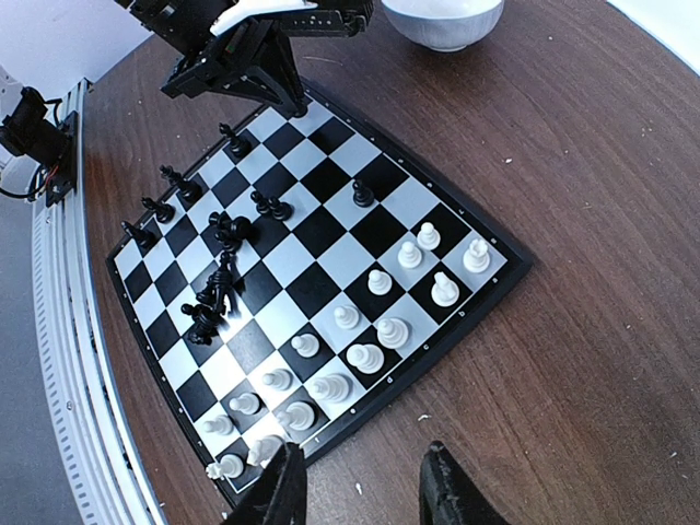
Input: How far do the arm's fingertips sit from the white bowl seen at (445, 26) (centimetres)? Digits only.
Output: 32.0
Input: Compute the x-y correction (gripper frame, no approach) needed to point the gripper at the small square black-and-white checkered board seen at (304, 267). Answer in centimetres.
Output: left by 4.0, down by 2.6
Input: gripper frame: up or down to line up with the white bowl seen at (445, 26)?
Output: up
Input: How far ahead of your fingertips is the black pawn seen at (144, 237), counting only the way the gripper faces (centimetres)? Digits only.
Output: 23.3
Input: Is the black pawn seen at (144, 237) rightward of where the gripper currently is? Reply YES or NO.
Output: NO
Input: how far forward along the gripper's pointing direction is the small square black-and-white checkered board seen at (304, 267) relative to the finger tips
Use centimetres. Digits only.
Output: 18.3
